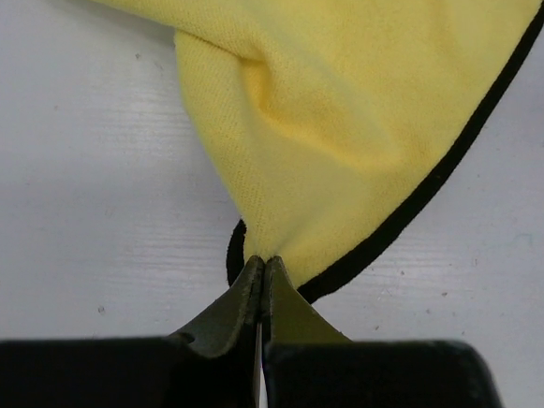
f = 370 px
In the depth comparison of point (271, 138) and point (417, 330), the closer one is point (271, 138).
The depth of point (35, 250) is 22 cm.
The distance between the lens and point (89, 137) is 22 cm.
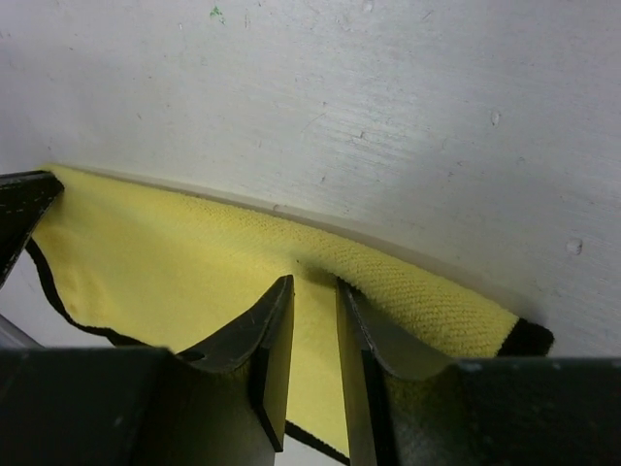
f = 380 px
In the depth comparison of point (202, 230) and point (538, 53), the closer one is point (538, 53).
The depth of point (475, 148) is 10 cm.
The distance between the lens and point (62, 50) is 18 cm.
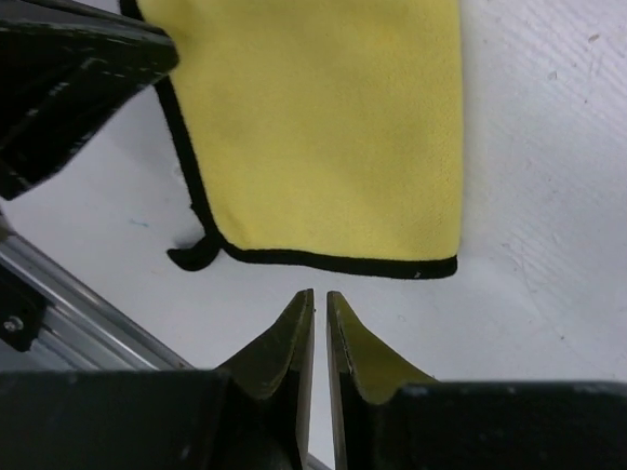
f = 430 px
In the depth comparison of point (83, 295) and point (470, 329), the closer one is point (470, 329).
The depth of point (252, 346) is 9 cm.
The distance between the lens and point (562, 238) is 20 cm.
